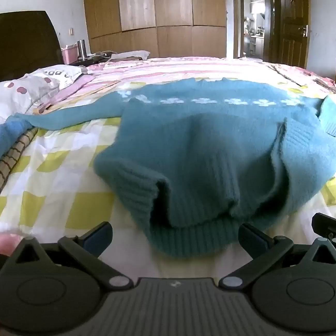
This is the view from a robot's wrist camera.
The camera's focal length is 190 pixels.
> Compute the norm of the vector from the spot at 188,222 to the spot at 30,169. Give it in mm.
289 mm.
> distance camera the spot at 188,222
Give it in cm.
18.0 cm.
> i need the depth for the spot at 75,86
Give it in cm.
74.3 cm.
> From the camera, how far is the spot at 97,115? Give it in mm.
396 mm.
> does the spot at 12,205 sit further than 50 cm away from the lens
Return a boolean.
False
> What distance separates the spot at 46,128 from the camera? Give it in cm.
38.8 cm.
